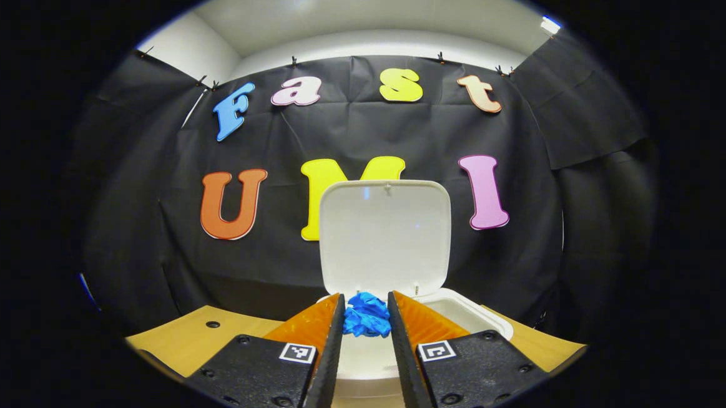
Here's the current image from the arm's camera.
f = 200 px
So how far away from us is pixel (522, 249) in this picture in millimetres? 538 millimeters.
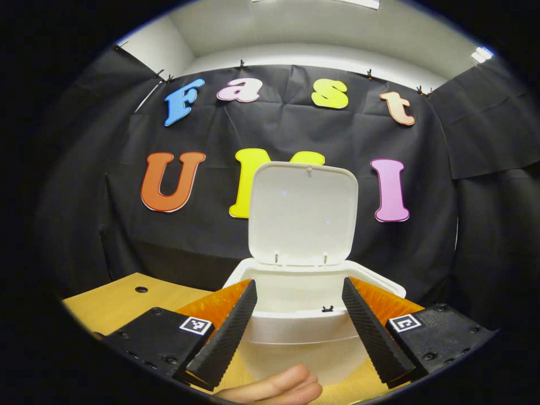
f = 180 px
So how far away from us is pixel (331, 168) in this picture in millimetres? 290 millimeters.
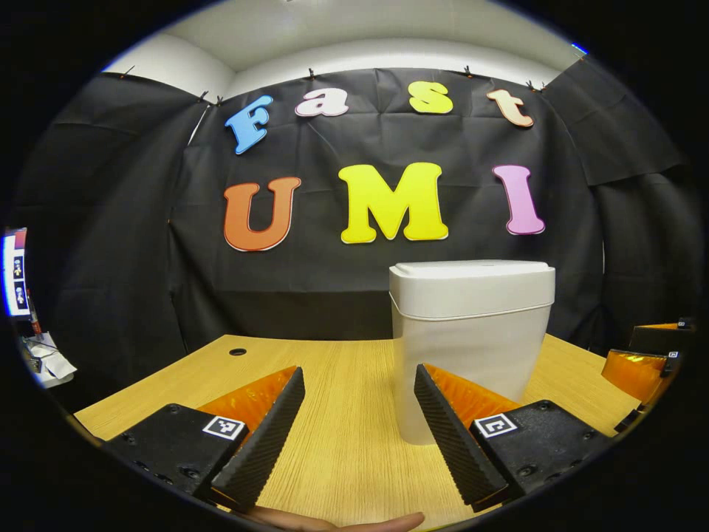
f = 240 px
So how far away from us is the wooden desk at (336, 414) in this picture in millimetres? 331 millimeters.
